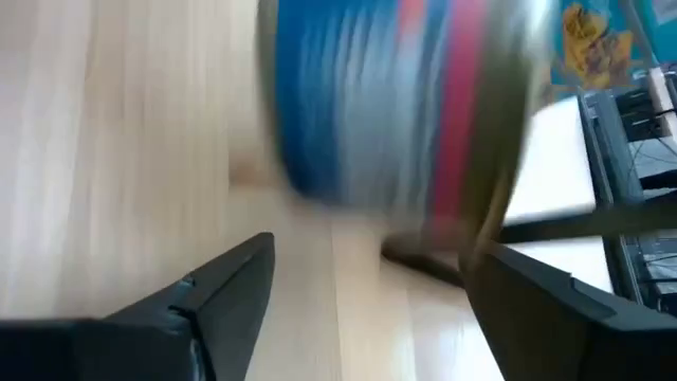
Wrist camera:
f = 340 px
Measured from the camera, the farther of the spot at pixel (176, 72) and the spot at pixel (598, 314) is the spot at pixel (176, 72).
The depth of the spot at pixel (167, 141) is 13.1cm.
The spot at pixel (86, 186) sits 11.1cm from the camera.
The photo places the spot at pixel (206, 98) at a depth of 14.5cm.
